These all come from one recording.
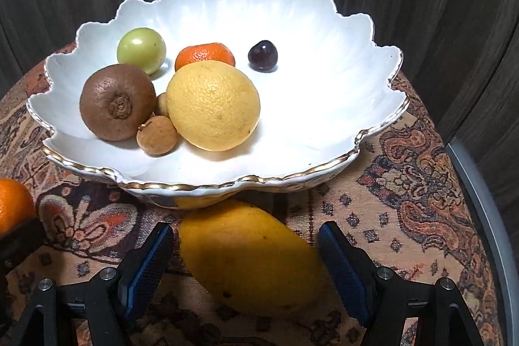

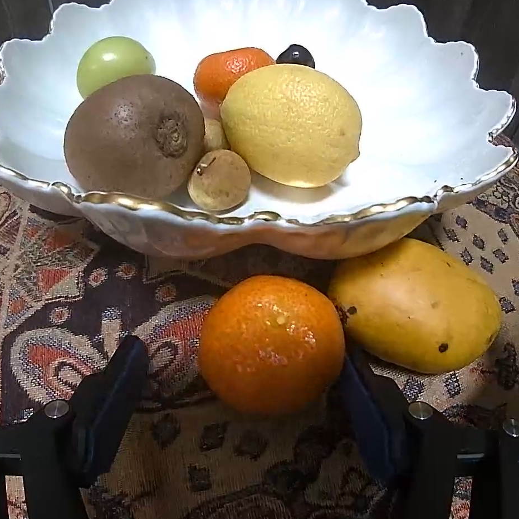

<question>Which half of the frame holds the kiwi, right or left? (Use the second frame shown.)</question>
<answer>left</answer>
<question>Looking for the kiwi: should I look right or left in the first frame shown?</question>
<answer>left</answer>
